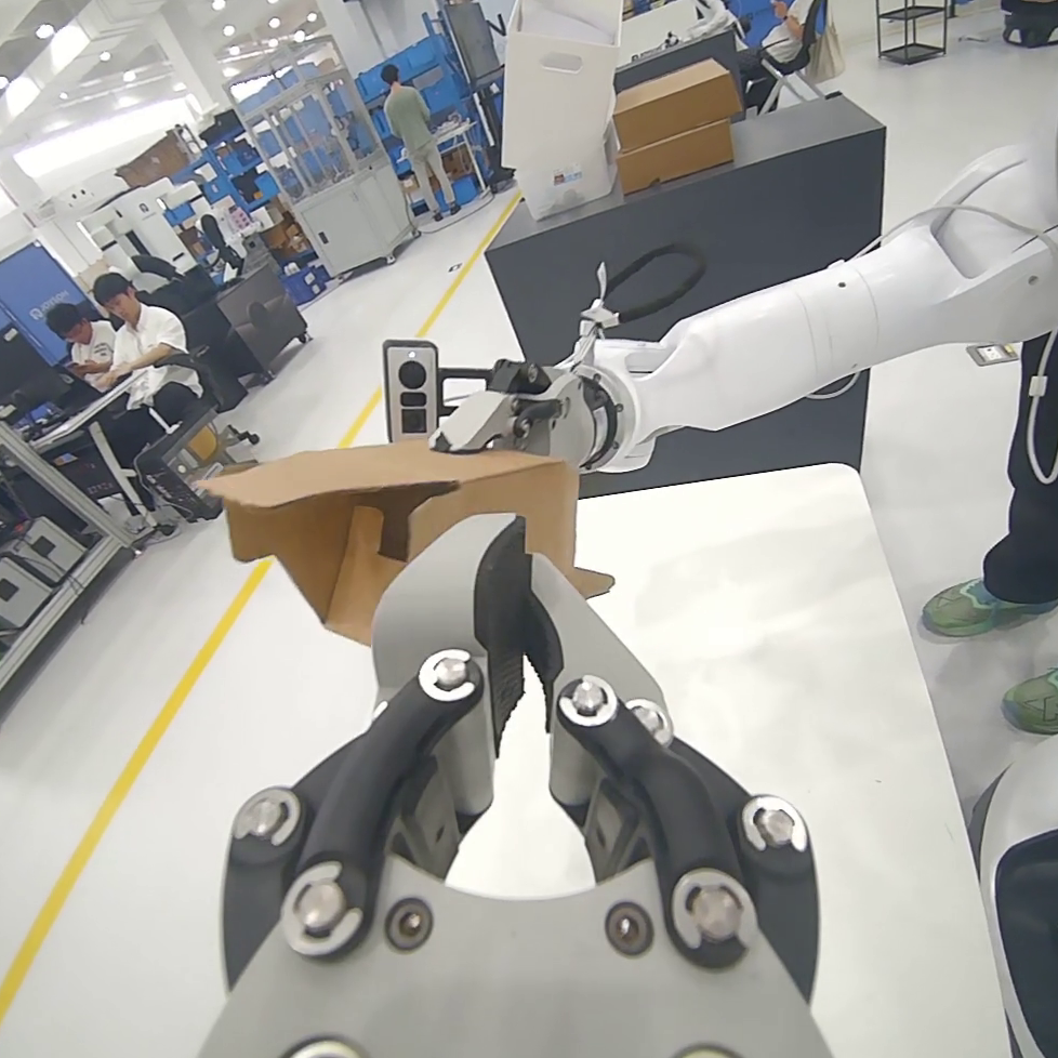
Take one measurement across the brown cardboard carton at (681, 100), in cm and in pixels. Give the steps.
Physical size ≈ 21.1 cm
Edges: (614, 123), (734, 83)
Size in pixels = √((734 - 614)² + (123 - 83)²) = 126 px
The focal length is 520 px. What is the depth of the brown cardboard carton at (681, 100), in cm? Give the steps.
Distance = focal length × physical size / size in pixels = 520 × 21.1 / 126 = 87.1 cm
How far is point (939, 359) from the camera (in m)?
1.669
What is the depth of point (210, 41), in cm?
542.1
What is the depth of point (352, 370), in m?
3.574
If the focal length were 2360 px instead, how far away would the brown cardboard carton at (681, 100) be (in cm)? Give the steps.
Distance = focal length × physical size / size in pixels = 2360 × 21.1 / 126 = 395.2 cm
